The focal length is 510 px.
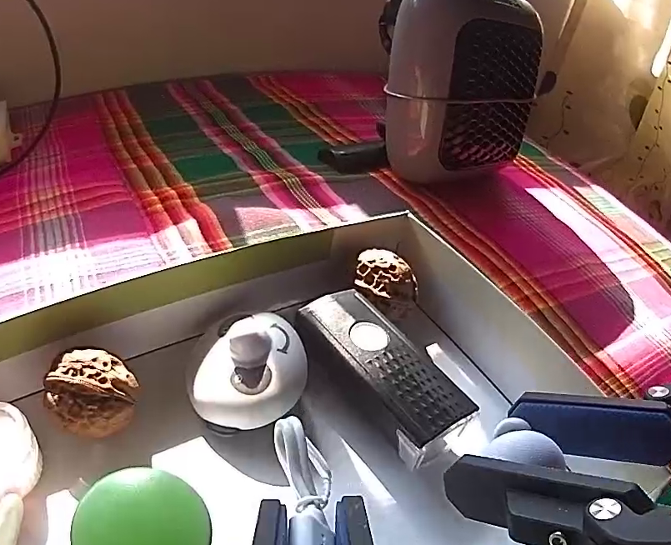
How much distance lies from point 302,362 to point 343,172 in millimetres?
188

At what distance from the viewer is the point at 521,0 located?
28.8cm

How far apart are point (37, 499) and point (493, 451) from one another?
0.133 metres

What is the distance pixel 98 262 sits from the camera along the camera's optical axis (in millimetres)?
216

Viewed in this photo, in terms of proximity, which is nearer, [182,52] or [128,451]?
[128,451]

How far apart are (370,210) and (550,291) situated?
0.353ft

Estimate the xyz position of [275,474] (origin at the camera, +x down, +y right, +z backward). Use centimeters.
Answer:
(6.1, -1.8, -14.6)

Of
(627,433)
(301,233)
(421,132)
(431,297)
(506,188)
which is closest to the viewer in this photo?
(627,433)

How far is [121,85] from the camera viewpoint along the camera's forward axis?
42.3cm

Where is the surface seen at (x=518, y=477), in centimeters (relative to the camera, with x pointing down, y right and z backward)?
(4.7, 4.5, -11.1)

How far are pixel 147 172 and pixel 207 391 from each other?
0.610 ft

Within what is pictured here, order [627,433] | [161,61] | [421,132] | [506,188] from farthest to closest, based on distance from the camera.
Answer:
1. [161,61]
2. [506,188]
3. [421,132]
4. [627,433]

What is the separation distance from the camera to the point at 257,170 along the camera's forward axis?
31.0 centimetres

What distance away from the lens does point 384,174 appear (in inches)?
12.98

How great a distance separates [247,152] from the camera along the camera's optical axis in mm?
328

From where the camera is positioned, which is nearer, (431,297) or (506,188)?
(431,297)

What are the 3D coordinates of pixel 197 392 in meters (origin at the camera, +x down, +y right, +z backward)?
(0.037, -0.043, -0.154)

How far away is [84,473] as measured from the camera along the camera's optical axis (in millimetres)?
134

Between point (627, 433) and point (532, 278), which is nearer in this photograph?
point (627, 433)

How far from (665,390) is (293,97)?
1.259 ft

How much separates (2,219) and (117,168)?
0.253 ft

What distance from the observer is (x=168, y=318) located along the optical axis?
6.78 inches

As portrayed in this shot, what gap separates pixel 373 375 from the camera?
15.7 cm
